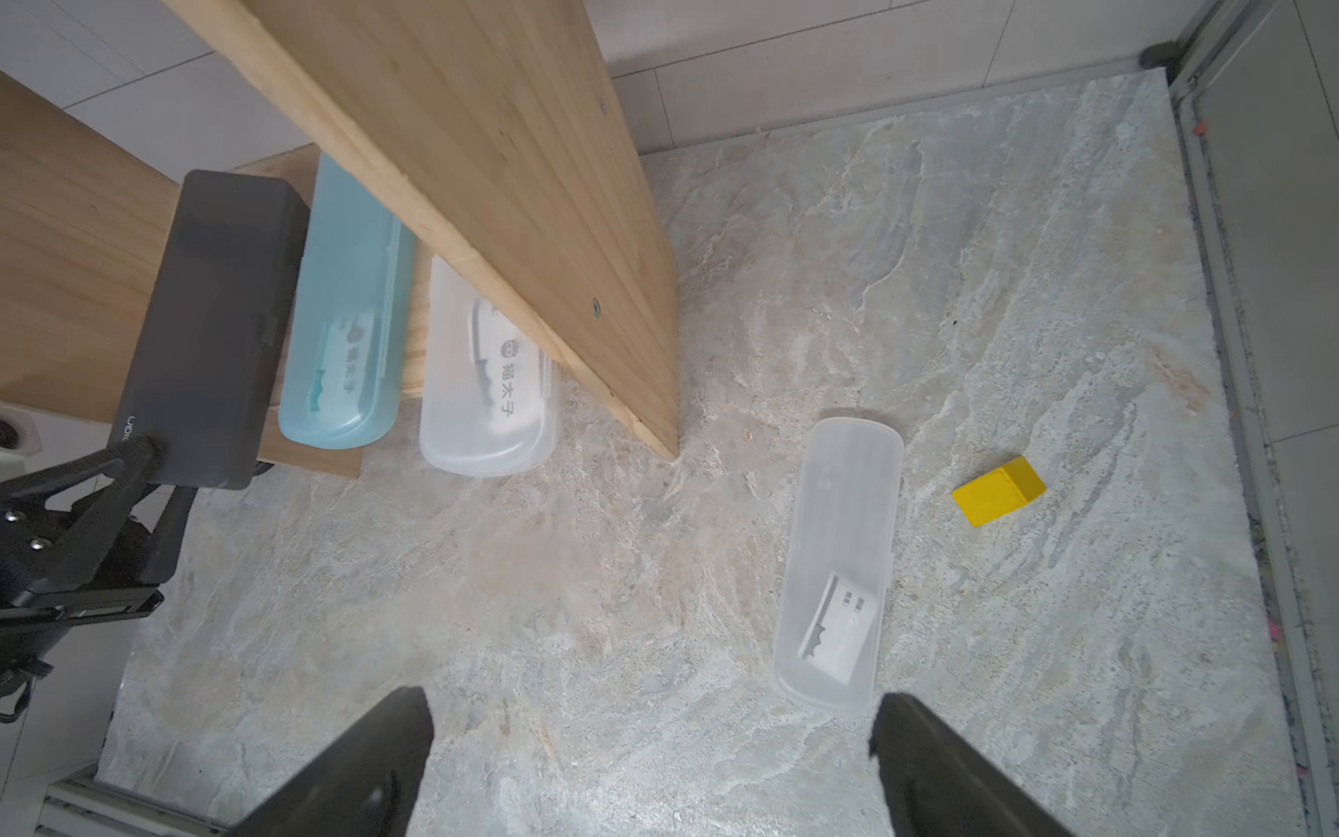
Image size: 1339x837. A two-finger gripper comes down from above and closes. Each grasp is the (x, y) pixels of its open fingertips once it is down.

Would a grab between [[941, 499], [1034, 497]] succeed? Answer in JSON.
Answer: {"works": false, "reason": "slips"}

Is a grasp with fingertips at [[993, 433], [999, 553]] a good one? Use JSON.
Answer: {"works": true}

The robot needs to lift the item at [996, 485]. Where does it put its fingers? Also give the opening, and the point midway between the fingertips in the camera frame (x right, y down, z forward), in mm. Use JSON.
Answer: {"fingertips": [[977, 460], [1022, 522]], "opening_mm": 50, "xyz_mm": [271, 34, 361]}

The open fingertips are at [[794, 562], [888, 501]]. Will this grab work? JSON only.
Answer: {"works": false, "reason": "too_narrow"}

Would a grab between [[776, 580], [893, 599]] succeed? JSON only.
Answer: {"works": true}

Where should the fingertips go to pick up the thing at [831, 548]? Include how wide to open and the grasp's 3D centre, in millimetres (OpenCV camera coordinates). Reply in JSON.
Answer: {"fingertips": [[780, 547], [897, 577]], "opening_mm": 90, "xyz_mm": [154, 90, 385]}

